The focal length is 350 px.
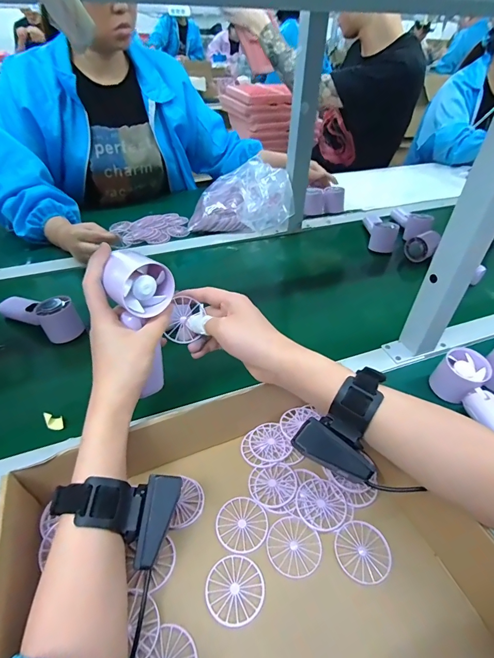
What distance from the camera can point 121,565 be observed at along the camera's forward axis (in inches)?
10.67

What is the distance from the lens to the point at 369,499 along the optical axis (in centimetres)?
36.0

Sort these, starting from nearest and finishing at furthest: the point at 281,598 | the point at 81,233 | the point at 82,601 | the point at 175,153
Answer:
1. the point at 82,601
2. the point at 281,598
3. the point at 81,233
4. the point at 175,153

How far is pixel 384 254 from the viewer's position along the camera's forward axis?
2.621ft

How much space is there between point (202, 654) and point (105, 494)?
0.147 metres

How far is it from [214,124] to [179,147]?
15.3cm

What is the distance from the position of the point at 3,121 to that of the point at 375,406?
968 mm

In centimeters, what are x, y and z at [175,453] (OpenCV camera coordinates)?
(-8.4, 14.7, 41.2)

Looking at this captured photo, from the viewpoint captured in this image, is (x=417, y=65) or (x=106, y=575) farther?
(x=417, y=65)

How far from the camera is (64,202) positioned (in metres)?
0.785

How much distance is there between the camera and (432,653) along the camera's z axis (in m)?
0.278

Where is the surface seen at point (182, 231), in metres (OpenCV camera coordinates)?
(-0.153, -0.231, 0.827)

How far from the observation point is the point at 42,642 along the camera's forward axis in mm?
222

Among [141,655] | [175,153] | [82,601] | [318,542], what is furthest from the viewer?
[175,153]

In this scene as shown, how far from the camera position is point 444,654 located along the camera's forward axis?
276 mm

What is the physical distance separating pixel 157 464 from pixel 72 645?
0.185 m

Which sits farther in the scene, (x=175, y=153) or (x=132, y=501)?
(x=175, y=153)

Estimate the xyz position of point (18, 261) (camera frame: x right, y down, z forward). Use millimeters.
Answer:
(-487, -145, 743)

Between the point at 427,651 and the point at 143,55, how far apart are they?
1.134 meters

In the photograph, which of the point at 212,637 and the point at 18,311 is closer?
the point at 212,637

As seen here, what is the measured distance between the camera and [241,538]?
1.097ft

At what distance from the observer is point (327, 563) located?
325 mm

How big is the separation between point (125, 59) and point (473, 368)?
96.3cm
